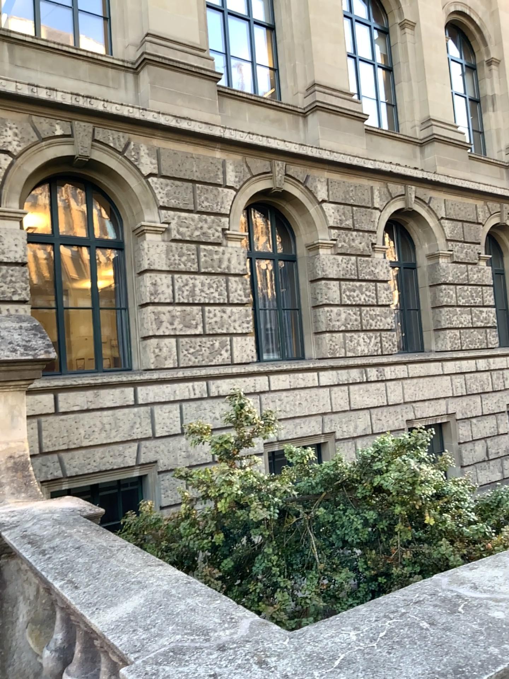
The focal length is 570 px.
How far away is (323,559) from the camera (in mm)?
2945

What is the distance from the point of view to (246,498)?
280 cm

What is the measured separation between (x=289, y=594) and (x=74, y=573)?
4.05 feet

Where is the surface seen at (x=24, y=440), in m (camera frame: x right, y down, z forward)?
(-1.40, 0.66, 3.45)

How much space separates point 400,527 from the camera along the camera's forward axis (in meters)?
2.80

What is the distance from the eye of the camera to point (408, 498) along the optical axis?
273cm

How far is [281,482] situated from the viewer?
2.95 m

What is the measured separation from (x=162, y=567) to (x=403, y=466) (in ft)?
4.61

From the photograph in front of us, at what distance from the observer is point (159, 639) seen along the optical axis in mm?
1344

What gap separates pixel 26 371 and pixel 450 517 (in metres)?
2.55

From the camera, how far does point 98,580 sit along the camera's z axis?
5.65 feet

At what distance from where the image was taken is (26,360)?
344cm

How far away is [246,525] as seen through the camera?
2.98 metres

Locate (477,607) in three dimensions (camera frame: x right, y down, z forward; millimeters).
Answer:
(555, 682, 1402)

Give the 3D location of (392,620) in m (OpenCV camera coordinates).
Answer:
(0.33, 0.68, 1.34)
